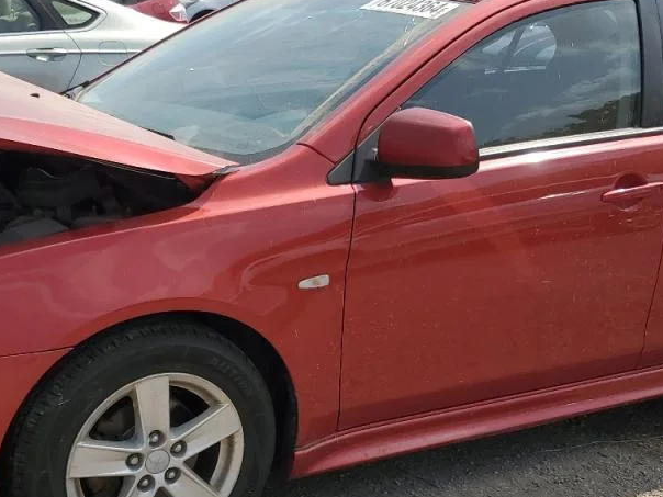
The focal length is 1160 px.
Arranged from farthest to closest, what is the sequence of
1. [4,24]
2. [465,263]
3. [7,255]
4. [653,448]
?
[4,24], [653,448], [465,263], [7,255]

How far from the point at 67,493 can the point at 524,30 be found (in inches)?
77.2

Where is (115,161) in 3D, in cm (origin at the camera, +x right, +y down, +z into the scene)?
(-55, -22, 294)

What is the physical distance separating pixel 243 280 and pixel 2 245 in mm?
627

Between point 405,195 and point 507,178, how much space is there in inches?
14.5

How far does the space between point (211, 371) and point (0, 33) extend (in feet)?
16.4

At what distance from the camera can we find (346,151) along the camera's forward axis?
3.29 metres

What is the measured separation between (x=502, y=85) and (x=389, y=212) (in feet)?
2.02

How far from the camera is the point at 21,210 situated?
322cm

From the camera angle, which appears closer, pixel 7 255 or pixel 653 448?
pixel 7 255

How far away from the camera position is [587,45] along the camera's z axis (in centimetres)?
381

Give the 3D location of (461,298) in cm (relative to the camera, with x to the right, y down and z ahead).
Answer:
(39, 15, 347)

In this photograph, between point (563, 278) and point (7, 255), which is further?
point (563, 278)

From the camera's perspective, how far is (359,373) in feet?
11.0

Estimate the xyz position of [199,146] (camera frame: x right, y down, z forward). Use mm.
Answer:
(-394, -302, 3469)

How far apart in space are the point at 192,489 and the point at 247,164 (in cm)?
92

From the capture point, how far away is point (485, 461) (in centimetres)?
406

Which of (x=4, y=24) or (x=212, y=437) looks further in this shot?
(x=4, y=24)

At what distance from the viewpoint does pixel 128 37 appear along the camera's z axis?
7803 mm

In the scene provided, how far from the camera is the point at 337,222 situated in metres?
3.23

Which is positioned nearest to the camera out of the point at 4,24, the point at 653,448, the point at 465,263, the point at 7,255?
the point at 7,255

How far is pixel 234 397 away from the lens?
3.16 meters

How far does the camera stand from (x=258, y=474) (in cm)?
330
